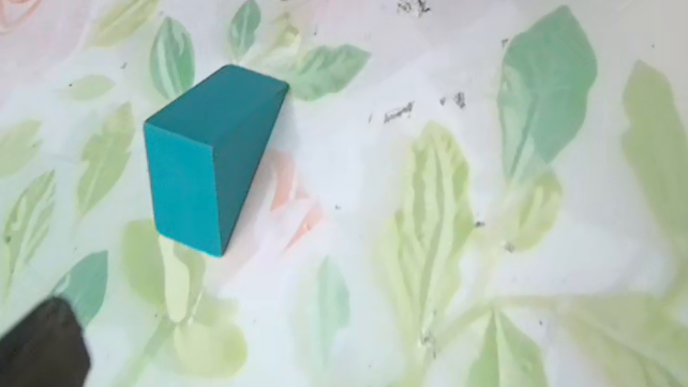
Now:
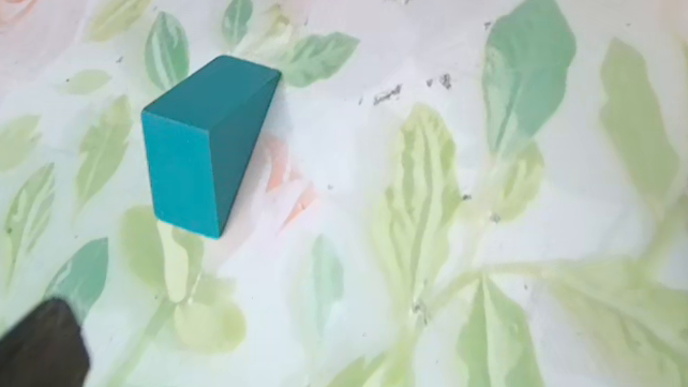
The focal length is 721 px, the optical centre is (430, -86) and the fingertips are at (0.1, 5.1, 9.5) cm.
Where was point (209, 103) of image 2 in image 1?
[214, 115]
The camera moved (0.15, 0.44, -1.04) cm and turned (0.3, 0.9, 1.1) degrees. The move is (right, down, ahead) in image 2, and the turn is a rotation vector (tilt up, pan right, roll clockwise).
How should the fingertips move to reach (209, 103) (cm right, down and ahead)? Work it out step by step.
Match in image 1: (214, 115)
Lens distortion: small
With the camera's turn undone = (214, 115) rotated by (-0.3, -0.9, -1.1) degrees = (205, 124)
Parallax in y = 124 − 103 = 21 px
Pixels from centre = 124 − (-86) = 210 px
Depth = (focal length × move down − pixels from centre × move ahead) ÷ parallax = (721 × 0.44 − 210 × (-1.04)) ÷ 21 = (317.24 − (-218.4)) ÷ 21 = 535.64 ÷ 21 = 25.5 cm
Right of the camera ≈ -7.8 cm
Down from the camera ≈ 6.2 cm
From the fingertips = (right, down, depth) − fingertips = (-7.8, 6.2, 25.5) − (0.1, 5.1, 9.5) = (-7.9, 1.1, 16.0) cm
Between the fingers? no
